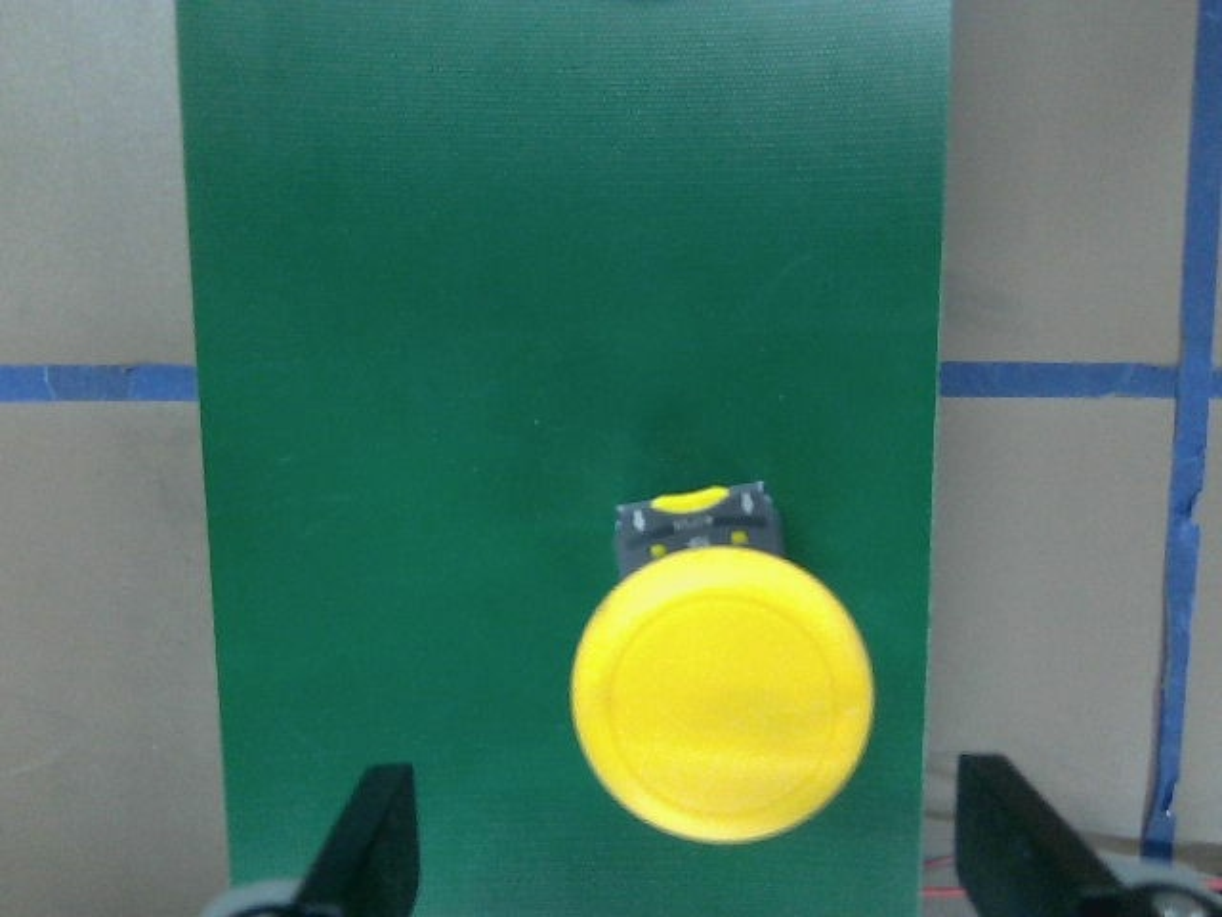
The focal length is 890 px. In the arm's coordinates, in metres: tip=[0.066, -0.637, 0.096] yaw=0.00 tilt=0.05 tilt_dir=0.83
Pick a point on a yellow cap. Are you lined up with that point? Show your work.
Yellow cap: at (722, 686)
Where the gripper would land: (680, 778)
Offset right in the image ≈ 0.005 m
Offset up in the image ≈ 0.023 m
Image right, in the arm's axes = (cos(yaw), sin(yaw)) = (cos(0.00), sin(0.00)) = (1.000, 0.000)
Image up, in the arm's axes = (-sin(yaw), cos(yaw)) = (0.000, 1.000)
Move = offset right × image right + offset up × image up = 0.005 × (1.000, 0.000) + 0.023 × (0.000, 1.000) = (0.005, 0.023) m
Target = tip + move = (0.066, -0.637) + (0.005, 0.023) = (0.071, -0.614) m
Length of the move = √(0.005² + 0.023²) = 0.024 m
Lined up (within 0.02 m)? 0.024 ≥ 0.02, so no
